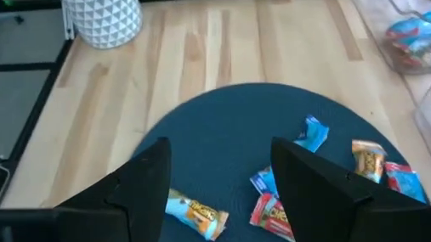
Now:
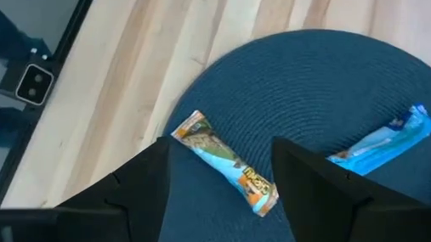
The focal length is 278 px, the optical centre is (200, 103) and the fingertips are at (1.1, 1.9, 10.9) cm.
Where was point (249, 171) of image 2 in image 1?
[194, 203]
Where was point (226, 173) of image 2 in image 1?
[173, 211]
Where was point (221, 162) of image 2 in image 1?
[167, 201]
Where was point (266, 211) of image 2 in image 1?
[217, 236]
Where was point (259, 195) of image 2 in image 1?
[207, 222]
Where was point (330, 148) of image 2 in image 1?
[258, 167]
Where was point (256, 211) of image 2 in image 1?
[208, 237]
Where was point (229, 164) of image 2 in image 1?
[175, 202]
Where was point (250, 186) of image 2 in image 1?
[197, 216]
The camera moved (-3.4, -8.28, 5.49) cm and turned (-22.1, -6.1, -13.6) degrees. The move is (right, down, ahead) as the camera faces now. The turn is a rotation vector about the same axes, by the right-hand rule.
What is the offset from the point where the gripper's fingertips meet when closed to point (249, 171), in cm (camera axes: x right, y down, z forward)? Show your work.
Match in image 1: (194, 203)
Lens distortion: small
Without the rotation = (194, 203) rotated by (22.1, 6.1, 13.6) degrees = (214, 92)
Parallax in y = 92 - 171 = -79 px
Pixels from centre = 92 - 103 = -11 px
Depth = (focal length * move down - pixels from centre * move ahead) / parallax = (278 * (-8.28) - (-11) * 5.49) / (-79) = (-2301.84 - (-60.39)) / (-79) = -2241.45 / (-79) = 28.4 cm
Right of the camera = (x - centre x) * depth / focal length = (249 - 200) * 28.4 / 278 = 5.0 cm
Down from the camera = (y - centre y) * depth / focal length = (171 - 103) * 28.4 / 278 = 6.9 cm
From the fingertips = (right, down, depth) - fingertips = (5.0, 6.9, 28.4) - (1.1, 1.9, 10.9) = (3.9, 5.0, 17.5) cm
Between the fingers? no
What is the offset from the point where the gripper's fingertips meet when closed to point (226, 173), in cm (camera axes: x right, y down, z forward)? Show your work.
Match in image 1: (173, 211)
Lens distortion: small
Without the rotation = (173, 211) rotated by (22.1, 6.1, 13.6) degrees = (193, 94)
Parallax in y = 94 - 173 = -79 px
Pixels from centre = 94 - 103 = -9 px
Depth = (focal length * move down - pixels from centre * move ahead) / parallax = (278 * (-8.28) - (-9) * 5.49) / (-79) = (-2301.84 - (-49.41)) / (-79) = -2252.43 / (-79) = 28.5 cm
Right of the camera = (x - centre x) * depth / focal length = (226 - 200) * 28.5 / 278 = 2.7 cm
Down from the camera = (y - centre y) * depth / focal length = (173 - 103) * 28.5 / 278 = 7.2 cm
From the fingertips = (right, down, depth) - fingertips = (2.7, 7.2, 28.5) - (1.1, 1.9, 10.9) = (1.6, 5.3, 17.6) cm
Between the fingers? no
